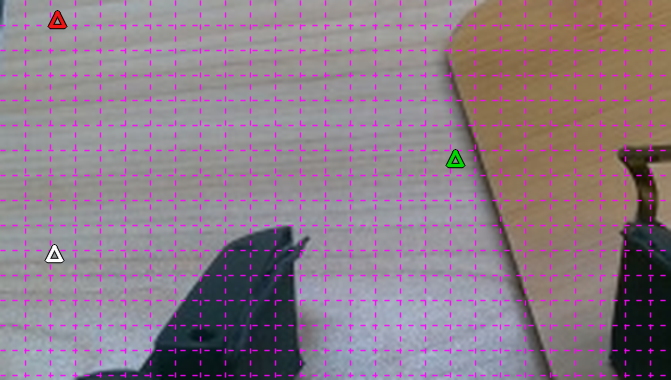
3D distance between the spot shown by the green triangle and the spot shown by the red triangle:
9.5 cm.
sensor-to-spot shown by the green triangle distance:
13.4 cm.
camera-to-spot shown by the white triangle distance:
12.5 cm.
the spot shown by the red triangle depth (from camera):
15.4 cm.
